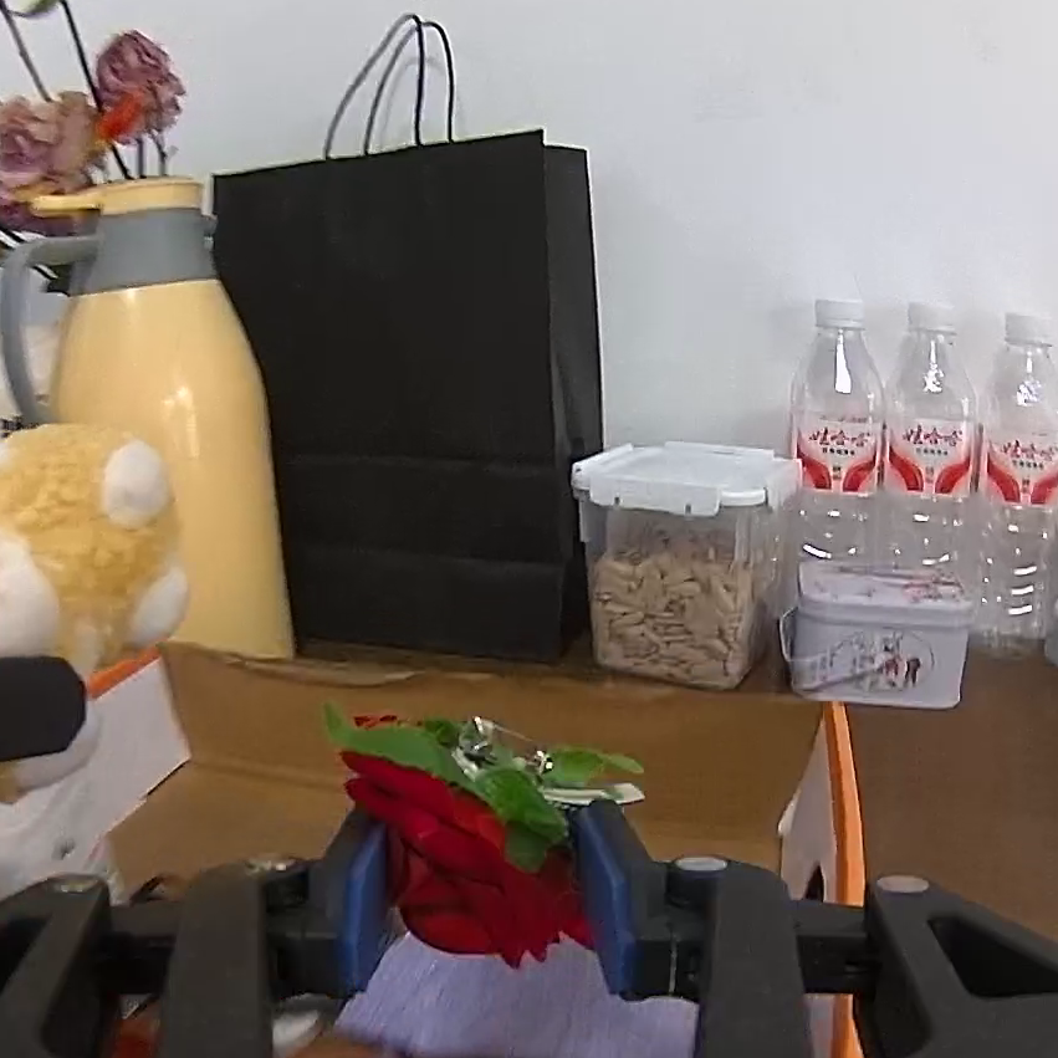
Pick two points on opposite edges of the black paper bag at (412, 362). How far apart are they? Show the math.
Real size ≈ 32.8 cm
Edge pixels: (396, 149), (434, 649)
Size in pixels = √((434 − 396)² + (649 − 149)²) = 501 px
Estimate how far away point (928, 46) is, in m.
0.48
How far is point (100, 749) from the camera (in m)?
0.41
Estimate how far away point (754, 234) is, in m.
0.57
